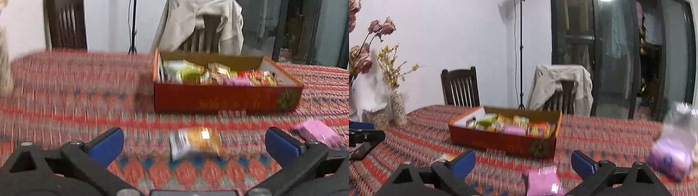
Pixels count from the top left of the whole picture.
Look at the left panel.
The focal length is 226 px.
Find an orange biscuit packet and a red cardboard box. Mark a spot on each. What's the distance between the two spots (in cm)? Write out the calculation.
Orange biscuit packet: at (195, 141), depth ≈ 34.7 cm
Red cardboard box: at (227, 99), depth ≈ 45.1 cm
Offset across the image ≈ 8.5 cm
Depth offset = 45.1 - 34.7 = 10.4 cm
Total distance = √(offset across the image² + depth offset²) = √(8.5² + 10.4²) = 13.4 cm
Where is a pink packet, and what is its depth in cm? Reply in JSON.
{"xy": [316, 131], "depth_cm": 38.2}
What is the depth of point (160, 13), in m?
2.002
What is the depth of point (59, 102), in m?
0.422
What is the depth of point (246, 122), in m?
0.440
